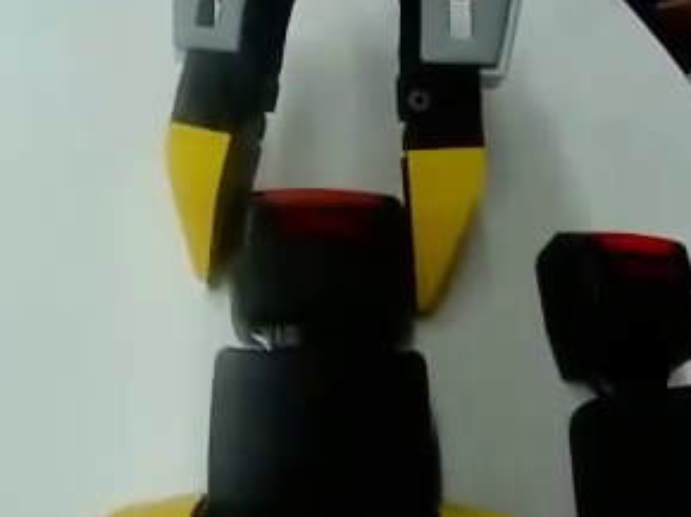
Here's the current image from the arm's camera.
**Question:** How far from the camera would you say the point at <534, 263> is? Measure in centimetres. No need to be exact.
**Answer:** 17 cm

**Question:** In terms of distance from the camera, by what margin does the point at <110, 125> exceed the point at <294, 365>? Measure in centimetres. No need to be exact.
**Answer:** 9 cm

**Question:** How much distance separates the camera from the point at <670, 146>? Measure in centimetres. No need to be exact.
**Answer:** 22 cm

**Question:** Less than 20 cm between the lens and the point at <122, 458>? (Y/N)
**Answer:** Y

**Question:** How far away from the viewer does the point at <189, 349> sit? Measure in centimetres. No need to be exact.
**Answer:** 15 cm

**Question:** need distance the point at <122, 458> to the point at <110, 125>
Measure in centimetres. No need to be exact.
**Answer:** 14 cm

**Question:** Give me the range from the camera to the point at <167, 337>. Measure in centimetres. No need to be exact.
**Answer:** 15 cm

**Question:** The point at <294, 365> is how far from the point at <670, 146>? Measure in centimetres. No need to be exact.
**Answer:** 22 cm

